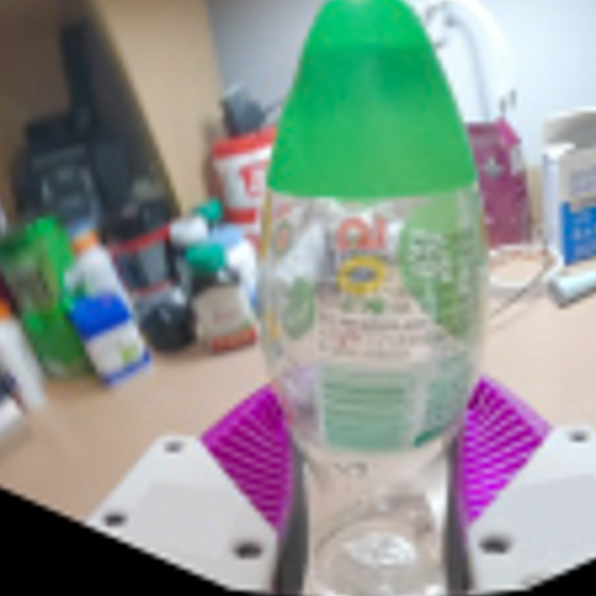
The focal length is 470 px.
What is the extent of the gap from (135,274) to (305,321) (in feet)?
1.657

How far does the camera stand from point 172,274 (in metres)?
0.582

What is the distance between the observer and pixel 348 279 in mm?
92

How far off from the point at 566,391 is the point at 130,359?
40.1 centimetres

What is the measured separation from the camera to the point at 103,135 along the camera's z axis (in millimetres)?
657

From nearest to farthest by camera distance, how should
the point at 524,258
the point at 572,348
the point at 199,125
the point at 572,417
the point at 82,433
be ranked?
the point at 572,417
the point at 572,348
the point at 82,433
the point at 524,258
the point at 199,125

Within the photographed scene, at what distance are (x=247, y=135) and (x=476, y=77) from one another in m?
0.353

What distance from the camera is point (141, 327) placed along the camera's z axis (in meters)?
0.566

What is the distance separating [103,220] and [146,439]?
301 mm

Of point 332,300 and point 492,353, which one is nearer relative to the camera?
point 332,300

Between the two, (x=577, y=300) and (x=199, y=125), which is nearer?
(x=577, y=300)

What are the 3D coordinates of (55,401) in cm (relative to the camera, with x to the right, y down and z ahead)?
(-26.8, 12.9, 45.2)

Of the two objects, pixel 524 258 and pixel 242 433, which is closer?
pixel 242 433

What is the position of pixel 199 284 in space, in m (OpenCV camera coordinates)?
(-0.097, -0.010, 0.452)

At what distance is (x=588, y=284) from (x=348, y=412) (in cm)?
38.6

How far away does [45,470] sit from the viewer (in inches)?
13.80

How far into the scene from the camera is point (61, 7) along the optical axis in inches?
22.67

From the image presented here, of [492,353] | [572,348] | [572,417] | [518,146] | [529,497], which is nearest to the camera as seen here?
[529,497]

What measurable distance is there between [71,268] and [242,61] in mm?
473

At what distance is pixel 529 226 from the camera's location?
0.495 meters

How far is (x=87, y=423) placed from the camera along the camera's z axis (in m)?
0.412

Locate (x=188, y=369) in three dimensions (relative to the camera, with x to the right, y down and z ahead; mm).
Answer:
(-113, 77, 468)

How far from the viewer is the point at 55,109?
0.761 meters
